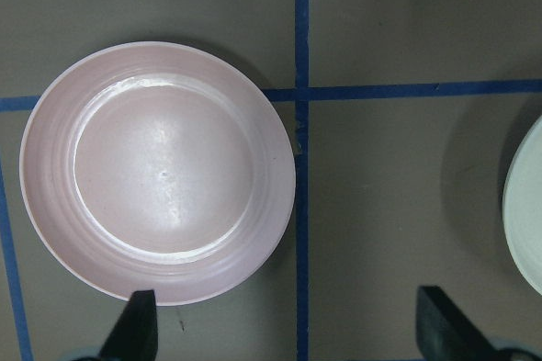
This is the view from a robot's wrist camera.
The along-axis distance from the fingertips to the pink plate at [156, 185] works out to 17.8 cm.
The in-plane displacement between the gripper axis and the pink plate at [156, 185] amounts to 8.8 cm left and 0.6 cm up.
